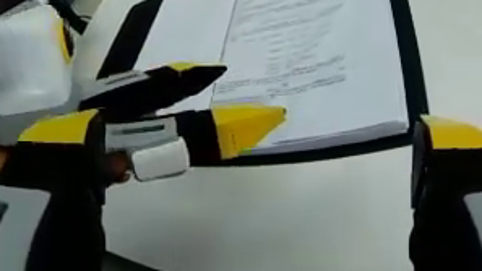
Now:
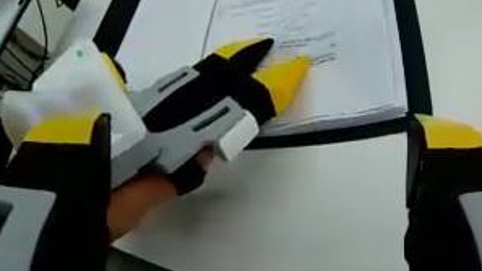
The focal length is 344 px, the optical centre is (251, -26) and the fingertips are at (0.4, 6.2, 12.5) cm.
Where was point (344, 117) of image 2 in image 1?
[350, 133]
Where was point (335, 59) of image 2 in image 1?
[343, 81]
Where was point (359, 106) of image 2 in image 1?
[364, 123]
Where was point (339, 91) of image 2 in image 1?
[346, 110]
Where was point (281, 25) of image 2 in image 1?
[291, 50]
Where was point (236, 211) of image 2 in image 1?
[244, 221]
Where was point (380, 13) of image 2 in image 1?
[384, 39]
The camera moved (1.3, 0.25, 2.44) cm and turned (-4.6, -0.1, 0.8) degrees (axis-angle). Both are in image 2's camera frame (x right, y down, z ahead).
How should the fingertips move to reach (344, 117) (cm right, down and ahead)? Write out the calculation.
Match in image 1: (350, 133)
Lens distortion: too large to triangulate
Depth by eye ≈ 19.9 cm
Right of the camera ≈ 5.9 cm
Down from the camera ≈ 9.1 cm
From the fingertips = (right, down, depth) − fingertips = (5.9, 9.1, 19.9) − (0.4, 6.2, 12.5) = (5.5, 2.9, 7.4) cm
Between the fingers? no
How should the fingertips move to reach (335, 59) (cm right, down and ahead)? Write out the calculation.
Match in image 1: (343, 81)
Lens distortion: small
Without the rotation = (343, 81) rotated by (4.6, 0.1, -0.8) degrees = (343, 50)
Shift in y = 50 − 59 = -9 px, too small to triangulate
Depth by eye ≈ 23.3 cm
Right of the camera ≈ 5.9 cm
Down from the camera ≈ 6.0 cm
From the fingertips = (right, down, depth) − fingertips = (5.9, 6.0, 23.3) − (0.4, 6.2, 12.5) = (5.5, -0.2, 10.8) cm
Between the fingers? no
